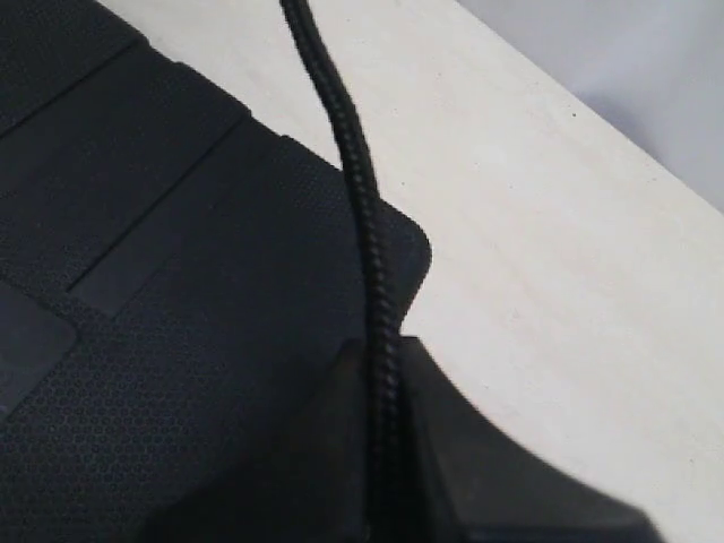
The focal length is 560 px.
How far into the scene is the point at [78, 497], counting from the camera in m?
roughly 0.112 m
I want to know how far the point at [600, 50] is from the camera. Report lengths in m.
roughly 0.359 m
Distance of the point at [706, 195] from the lens in m?
roughly 0.381 m
For the log: distance between the point at [706, 195] and the point at [78, 497] in m?
roughly 0.405 m
Need depth of the point at [161, 217] from the camera. Report lengths in m.
roughly 0.144 m
